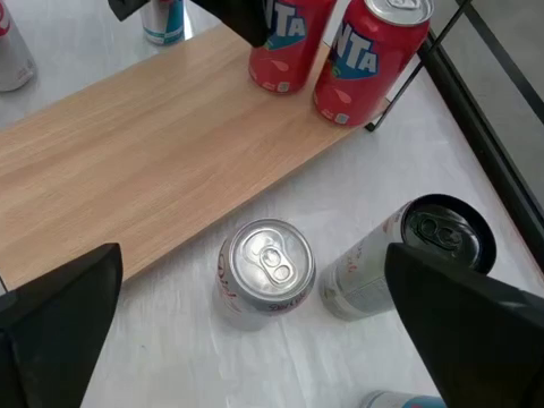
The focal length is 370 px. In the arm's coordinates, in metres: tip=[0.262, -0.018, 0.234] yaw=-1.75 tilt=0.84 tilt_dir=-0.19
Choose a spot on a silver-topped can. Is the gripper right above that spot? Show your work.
Silver-topped can: at (265, 270)
Where the gripper would land: (230, 352)
Offset right in the image ≈ 0.018 m
Offset up in the image ≈ 0.036 m
Image right, in the arm's axes = (cos(yaw), sin(yaw)) = (cos(-1.75), sin(-1.75)) = (-0.178, -0.984)
Image up, in the arm's axes = (-sin(yaw), cos(yaw)) = (0.984, -0.178)
Move = offset right × image right + offset up × image up = 0.018 × (-0.178, -0.984) + 0.036 × (0.984, -0.178) = (0.032, -0.024) m
New position = tip + move = (0.262, -0.018) + (0.032, -0.024) = (0.294, -0.042) m
Distance to move = √(0.032² + (-0.024)²) = 0.040 m
Lined up (within 0.02 m)? 0.040 ≥ 0.02, so no
